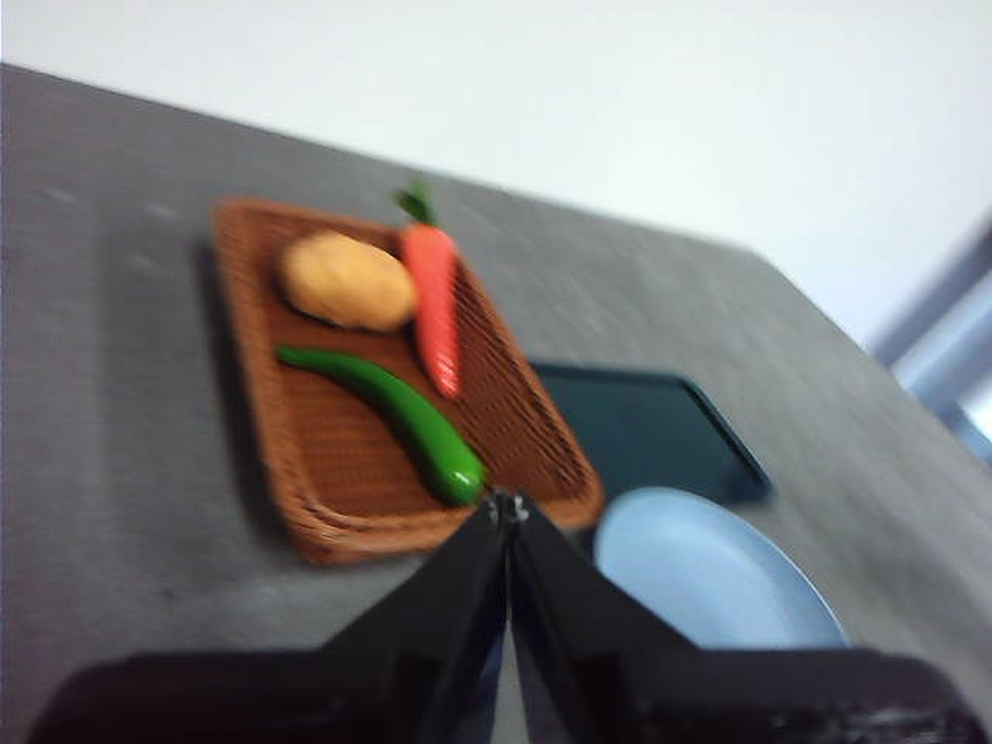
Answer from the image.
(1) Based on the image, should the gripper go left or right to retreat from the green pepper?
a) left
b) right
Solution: b
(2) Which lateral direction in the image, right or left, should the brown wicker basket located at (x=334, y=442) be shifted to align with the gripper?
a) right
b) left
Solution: a
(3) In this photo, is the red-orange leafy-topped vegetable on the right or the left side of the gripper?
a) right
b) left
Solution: b
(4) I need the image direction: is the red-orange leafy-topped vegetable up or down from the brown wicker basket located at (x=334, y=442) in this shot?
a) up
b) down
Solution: a
